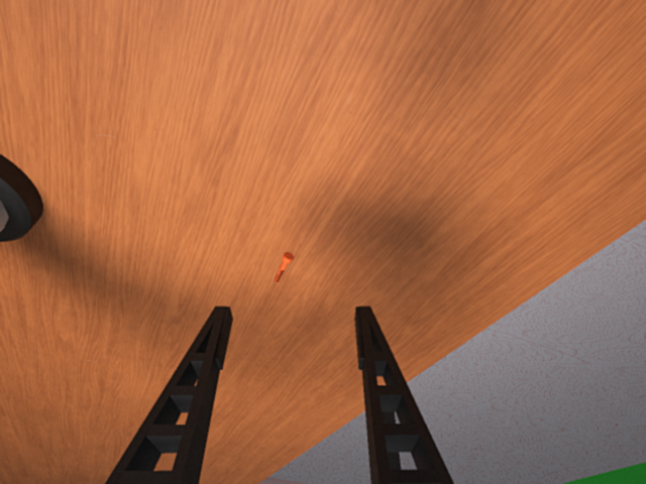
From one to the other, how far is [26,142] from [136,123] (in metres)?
0.085

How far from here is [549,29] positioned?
7.86 inches

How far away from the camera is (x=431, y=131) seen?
0.796 ft

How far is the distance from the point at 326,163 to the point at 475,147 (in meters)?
0.104

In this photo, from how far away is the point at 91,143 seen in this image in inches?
10.02

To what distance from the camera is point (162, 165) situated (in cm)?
26.6

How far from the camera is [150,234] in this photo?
1.032ft

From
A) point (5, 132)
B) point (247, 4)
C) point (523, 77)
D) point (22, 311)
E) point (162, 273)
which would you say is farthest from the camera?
point (22, 311)

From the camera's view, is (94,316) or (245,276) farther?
(94,316)

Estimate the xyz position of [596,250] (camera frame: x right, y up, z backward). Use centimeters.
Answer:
(23.9, -0.7, -31.7)

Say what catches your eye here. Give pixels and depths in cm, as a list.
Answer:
- bolt [286,260]: 32.1 cm

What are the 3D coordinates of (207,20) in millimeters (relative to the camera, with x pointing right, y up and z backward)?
(-64, 122, -200)

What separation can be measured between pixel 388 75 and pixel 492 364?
2449 millimetres

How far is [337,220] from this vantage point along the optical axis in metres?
0.299

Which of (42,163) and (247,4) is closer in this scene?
(247,4)

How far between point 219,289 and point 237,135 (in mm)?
176

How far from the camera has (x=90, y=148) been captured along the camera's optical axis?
25.7cm

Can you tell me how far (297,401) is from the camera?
0.555m
